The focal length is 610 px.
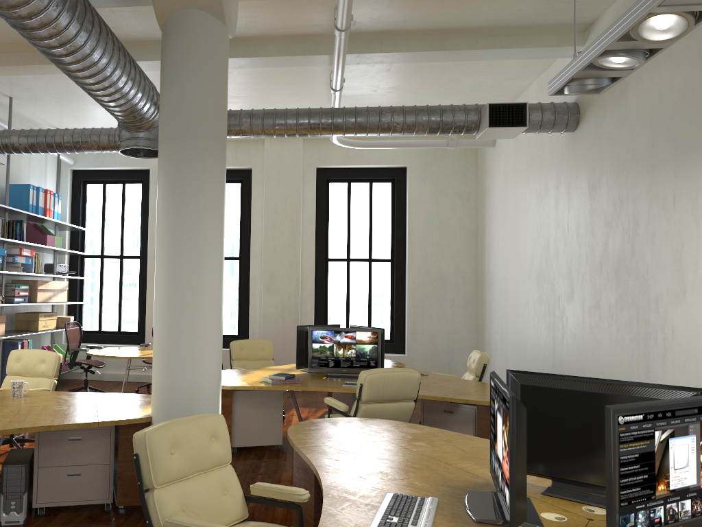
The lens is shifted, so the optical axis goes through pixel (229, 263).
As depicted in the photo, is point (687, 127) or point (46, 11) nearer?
point (46, 11)

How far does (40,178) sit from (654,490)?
10.2m

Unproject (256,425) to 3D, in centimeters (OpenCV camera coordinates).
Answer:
(28, 168, 634)

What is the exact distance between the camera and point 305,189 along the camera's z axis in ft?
35.7

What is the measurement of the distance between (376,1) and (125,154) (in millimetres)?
2961

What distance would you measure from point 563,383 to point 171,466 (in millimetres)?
1910

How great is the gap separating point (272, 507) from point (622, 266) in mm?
3766

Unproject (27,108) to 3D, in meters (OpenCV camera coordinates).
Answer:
(-3.12, -2.39, 9.41)

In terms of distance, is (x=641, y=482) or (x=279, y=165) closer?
(x=641, y=482)

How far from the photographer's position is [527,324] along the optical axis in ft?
25.9

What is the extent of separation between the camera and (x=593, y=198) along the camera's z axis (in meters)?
6.05

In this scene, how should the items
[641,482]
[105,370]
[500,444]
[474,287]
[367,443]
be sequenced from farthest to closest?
[105,370]
[474,287]
[367,443]
[500,444]
[641,482]

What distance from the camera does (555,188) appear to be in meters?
7.02

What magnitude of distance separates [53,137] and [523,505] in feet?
23.0

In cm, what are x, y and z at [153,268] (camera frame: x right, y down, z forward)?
(-139, 9, 1120)

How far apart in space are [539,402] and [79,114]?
27.3ft

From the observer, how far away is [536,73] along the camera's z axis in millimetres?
7483

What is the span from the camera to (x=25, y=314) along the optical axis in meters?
9.61

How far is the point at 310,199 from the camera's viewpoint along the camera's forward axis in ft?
35.6

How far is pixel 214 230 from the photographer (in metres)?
4.43

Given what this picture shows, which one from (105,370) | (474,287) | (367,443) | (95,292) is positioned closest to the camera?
(367,443)

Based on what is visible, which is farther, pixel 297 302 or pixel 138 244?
pixel 138 244

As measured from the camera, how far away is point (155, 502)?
2759mm
